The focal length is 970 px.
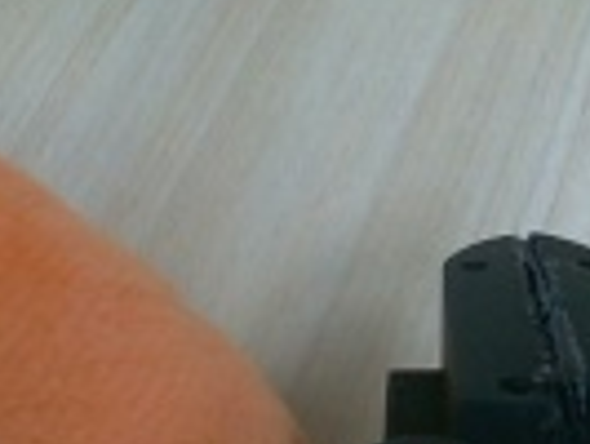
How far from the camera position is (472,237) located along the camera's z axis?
0.435ft

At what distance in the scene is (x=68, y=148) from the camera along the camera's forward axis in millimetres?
134

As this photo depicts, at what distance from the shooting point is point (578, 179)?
0.135 m

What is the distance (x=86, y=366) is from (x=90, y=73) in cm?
4.2

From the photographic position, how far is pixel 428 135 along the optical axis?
0.136 m

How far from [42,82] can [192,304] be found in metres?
0.037

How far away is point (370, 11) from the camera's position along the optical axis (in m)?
0.141

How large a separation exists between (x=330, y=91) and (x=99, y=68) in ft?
0.103

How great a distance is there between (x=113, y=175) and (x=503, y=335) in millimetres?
66

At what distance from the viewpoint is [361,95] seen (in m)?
0.138

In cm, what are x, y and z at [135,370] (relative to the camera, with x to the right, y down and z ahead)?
(-1.7, 1.6, 10.8)

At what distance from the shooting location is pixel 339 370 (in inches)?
5.01

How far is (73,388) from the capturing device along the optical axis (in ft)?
0.383

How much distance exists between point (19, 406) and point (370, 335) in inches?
1.72

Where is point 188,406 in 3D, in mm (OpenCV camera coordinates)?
(-10, 18, 96)

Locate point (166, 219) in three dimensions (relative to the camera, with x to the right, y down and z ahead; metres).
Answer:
(-0.017, 0.000, 0.132)

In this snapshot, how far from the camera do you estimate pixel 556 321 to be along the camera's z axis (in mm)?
88

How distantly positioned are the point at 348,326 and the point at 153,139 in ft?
0.120
